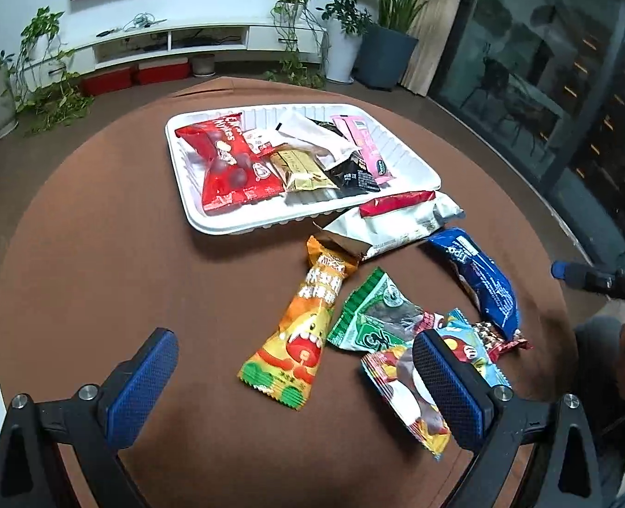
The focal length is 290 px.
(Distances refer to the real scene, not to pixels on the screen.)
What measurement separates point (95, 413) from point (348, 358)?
7.07 inches

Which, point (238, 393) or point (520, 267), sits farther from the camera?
point (520, 267)

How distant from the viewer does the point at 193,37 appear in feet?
4.555

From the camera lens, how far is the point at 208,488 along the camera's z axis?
0.430 ft

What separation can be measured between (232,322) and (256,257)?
2.50 inches

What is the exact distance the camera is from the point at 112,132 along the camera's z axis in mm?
327

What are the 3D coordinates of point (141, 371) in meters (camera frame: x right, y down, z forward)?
(-0.054, 0.038, 0.074)

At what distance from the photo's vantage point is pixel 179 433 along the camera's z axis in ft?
0.487

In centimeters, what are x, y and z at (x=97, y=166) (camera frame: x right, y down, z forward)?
(-27.3, -11.1, 27.8)

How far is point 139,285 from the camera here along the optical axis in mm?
208

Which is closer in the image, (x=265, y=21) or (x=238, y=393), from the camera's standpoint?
(x=238, y=393)

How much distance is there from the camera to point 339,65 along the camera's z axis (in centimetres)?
182.4

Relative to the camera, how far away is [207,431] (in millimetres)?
156

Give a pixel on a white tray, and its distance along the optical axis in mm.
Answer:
[415, 164], 352 mm

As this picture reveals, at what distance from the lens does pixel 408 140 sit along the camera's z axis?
1.589 ft

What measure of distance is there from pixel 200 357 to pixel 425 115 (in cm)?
237.9

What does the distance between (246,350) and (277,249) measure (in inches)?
3.82

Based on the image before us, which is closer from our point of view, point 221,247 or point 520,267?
point 221,247
